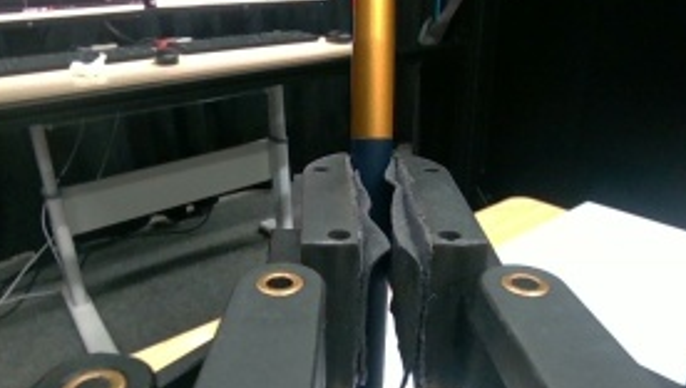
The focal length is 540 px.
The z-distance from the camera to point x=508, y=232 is 0.6 m.
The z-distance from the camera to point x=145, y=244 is 2.1 m.
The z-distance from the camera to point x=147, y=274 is 1.8 m.
